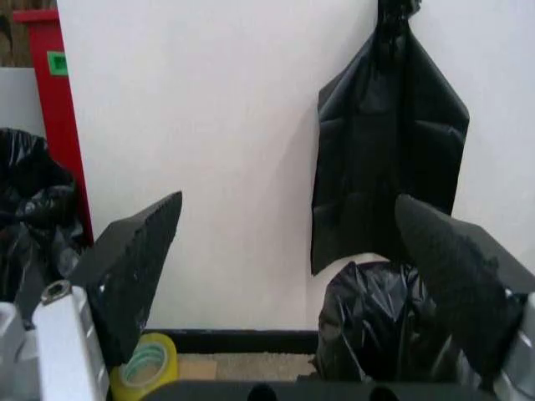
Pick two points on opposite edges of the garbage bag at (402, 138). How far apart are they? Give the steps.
Physical span ≈ 25.2 cm
Endpoints: (319, 134), (463, 142)
Span in pixels = √((463 - 319)² + (142 - 134)²) = 144 px
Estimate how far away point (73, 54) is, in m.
0.495
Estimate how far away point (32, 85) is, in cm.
68.8
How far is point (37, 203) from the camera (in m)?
0.592
